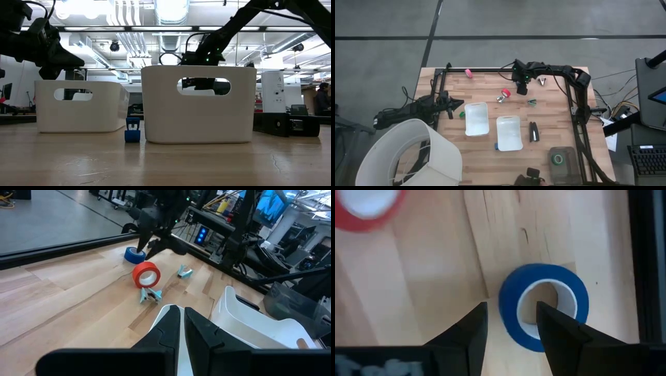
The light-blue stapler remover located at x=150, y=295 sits 26.6 cm from the gripper's fingertips.
